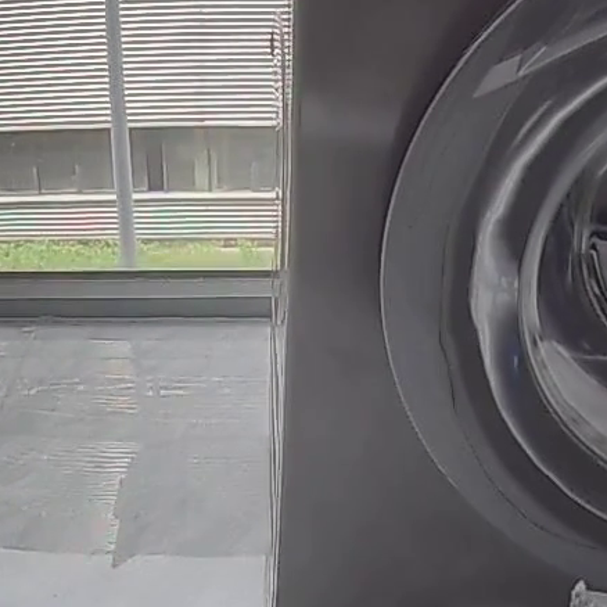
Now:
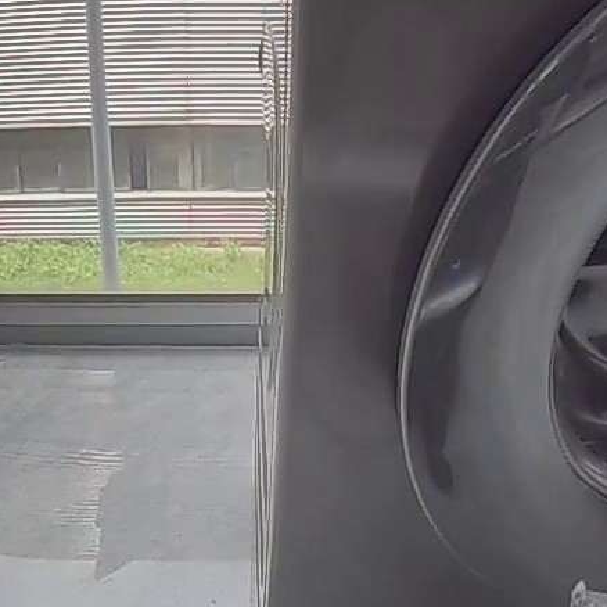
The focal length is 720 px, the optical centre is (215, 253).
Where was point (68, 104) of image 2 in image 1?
[87, 102]
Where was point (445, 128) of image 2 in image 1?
[415, 86]
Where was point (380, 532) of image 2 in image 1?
[374, 439]
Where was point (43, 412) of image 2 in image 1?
[71, 375]
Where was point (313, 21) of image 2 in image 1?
[309, 3]
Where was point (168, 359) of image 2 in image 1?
[186, 328]
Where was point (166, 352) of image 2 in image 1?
[185, 322]
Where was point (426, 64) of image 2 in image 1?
[398, 36]
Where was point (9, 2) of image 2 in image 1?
out of view
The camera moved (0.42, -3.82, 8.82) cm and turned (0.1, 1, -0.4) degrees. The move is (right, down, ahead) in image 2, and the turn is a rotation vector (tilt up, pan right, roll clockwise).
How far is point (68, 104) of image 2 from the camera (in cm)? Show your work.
In image 1: (87, 102)
Lens distortion: small
With the camera's turn undone = (87, 102) rotated by (-0.1, -1, 0.4) degrees = (75, 102)
Disparity in x = 75 - 68 = 7 px, too small to triangulate
Estimated depth ≈ 111.1 cm
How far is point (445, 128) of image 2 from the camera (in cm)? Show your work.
In image 1: (415, 86)
Lens distortion: too large to triangulate
Estimated depth ≈ 32.7 cm
